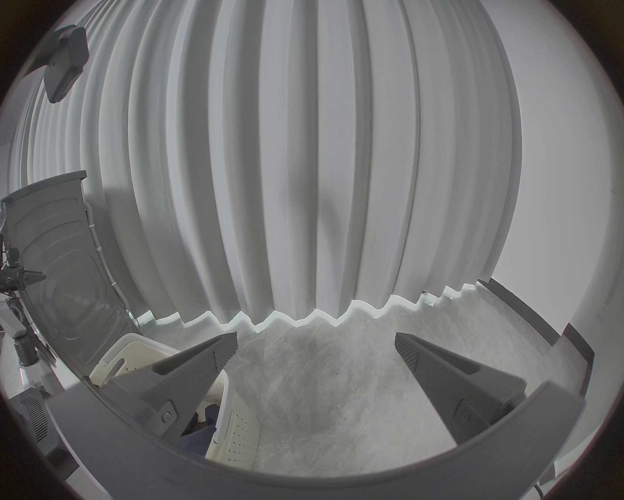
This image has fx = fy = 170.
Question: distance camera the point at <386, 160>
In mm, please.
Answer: 569 mm

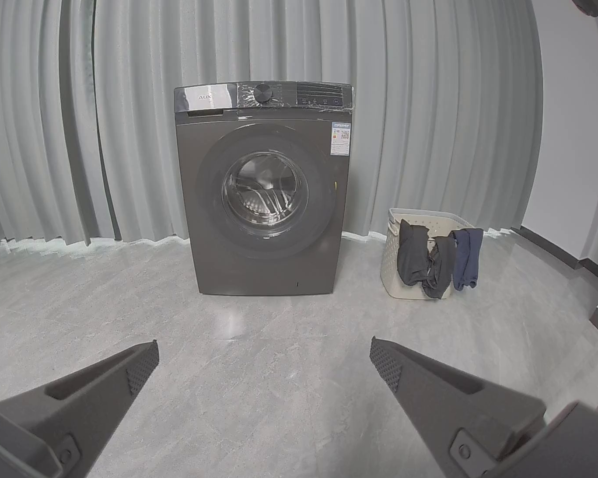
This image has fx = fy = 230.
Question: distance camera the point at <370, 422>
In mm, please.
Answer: 523 mm

